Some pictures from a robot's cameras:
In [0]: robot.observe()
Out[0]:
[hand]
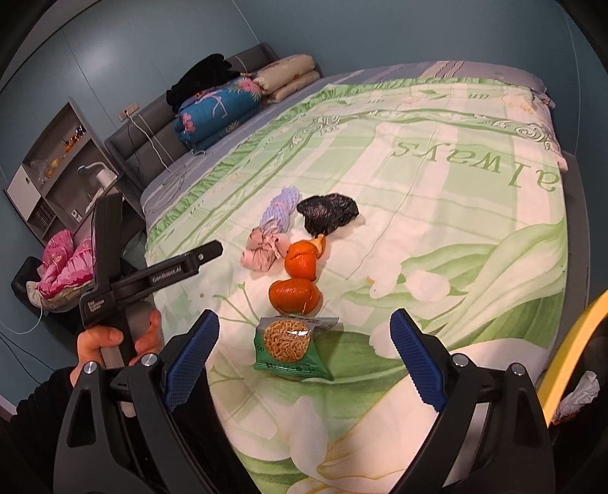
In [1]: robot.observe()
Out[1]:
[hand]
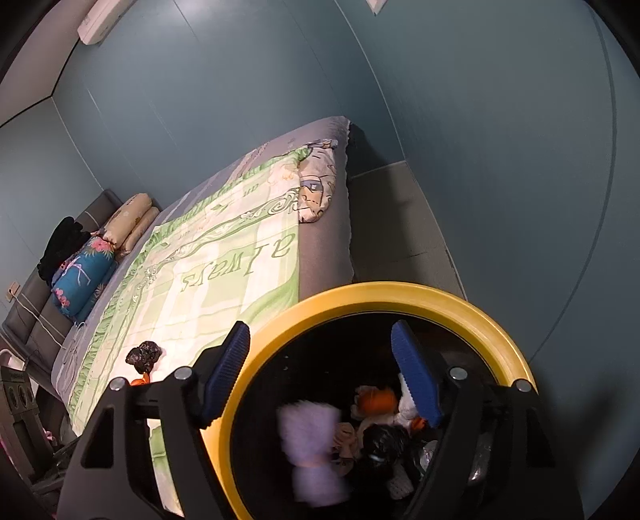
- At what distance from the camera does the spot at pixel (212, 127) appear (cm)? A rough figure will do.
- Around 145 centimetres.
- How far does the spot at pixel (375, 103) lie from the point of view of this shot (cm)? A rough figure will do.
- Maybe 128 centimetres.
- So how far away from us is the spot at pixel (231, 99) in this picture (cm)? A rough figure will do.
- Around 130 centimetres.
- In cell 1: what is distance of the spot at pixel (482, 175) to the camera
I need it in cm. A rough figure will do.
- It's 34 centimetres away.
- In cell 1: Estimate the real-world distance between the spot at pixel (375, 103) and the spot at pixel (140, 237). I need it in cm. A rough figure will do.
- Around 203 centimetres, point to point.
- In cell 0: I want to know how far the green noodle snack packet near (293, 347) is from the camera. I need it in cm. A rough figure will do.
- The depth is 20 centimetres.
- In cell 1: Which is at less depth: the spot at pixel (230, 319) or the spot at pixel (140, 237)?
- That's the spot at pixel (230, 319).
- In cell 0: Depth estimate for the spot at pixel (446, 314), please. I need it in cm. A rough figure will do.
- 20 centimetres or so.
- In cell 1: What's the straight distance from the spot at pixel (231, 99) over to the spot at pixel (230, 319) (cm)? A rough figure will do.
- Straight line: 156 centimetres.
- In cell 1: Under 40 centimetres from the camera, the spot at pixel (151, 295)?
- no
